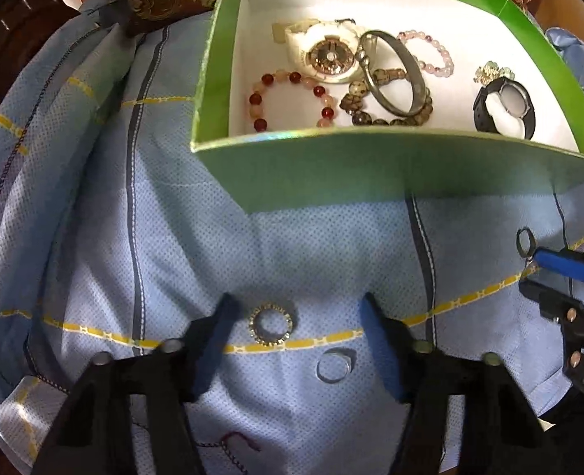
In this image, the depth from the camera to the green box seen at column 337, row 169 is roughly 85 millimetres.
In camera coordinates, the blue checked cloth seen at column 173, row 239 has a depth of 125 millimetres.
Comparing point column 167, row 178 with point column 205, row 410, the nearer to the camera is point column 205, row 410.
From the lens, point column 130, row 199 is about 129 millimetres away.
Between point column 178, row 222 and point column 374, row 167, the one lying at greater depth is point column 178, row 222.
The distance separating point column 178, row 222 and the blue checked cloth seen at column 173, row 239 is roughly 10 millimetres.
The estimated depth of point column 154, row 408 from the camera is 49 millimetres.
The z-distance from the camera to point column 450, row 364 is 65 millimetres.
